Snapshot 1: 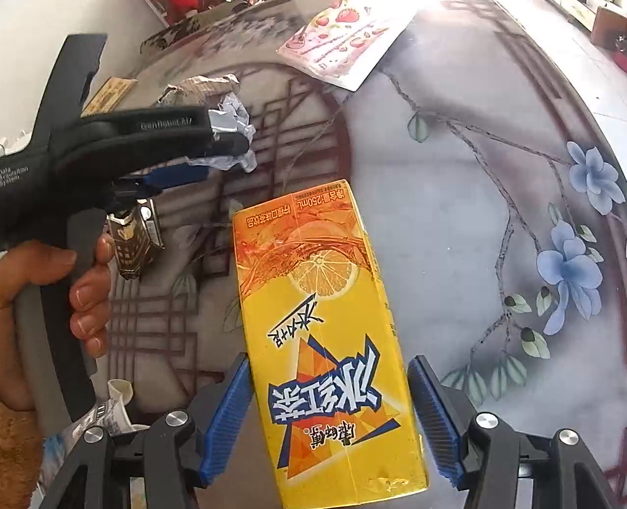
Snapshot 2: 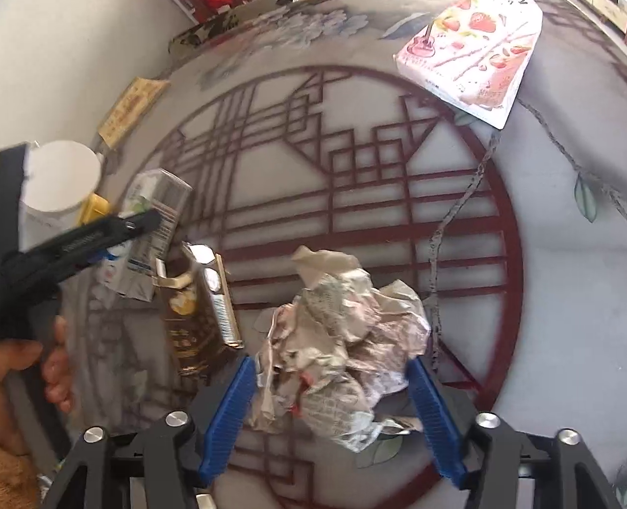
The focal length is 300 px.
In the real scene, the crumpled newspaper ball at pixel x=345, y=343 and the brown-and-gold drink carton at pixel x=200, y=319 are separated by 0.11 meters, point to point.
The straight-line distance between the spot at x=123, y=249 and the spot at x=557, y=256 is 0.30 meters.
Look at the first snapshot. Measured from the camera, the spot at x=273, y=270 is 0.12 meters away.
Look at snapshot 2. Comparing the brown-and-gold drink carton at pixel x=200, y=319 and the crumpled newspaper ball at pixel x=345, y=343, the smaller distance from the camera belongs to the crumpled newspaper ball.
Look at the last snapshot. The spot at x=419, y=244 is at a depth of 0.16 meters.
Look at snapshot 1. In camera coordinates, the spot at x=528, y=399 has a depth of 0.12 meters.
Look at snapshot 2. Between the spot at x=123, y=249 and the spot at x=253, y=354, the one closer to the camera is the spot at x=253, y=354.
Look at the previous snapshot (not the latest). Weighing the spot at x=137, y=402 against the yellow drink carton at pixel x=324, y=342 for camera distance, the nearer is the yellow drink carton at pixel x=324, y=342.
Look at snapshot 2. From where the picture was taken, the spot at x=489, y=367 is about 0.12 meters away.
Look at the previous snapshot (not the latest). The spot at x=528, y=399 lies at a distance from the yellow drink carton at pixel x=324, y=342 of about 0.13 meters.
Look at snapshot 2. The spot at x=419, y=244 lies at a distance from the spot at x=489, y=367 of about 0.08 meters.
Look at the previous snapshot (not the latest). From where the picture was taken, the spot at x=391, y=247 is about 0.18 meters away.
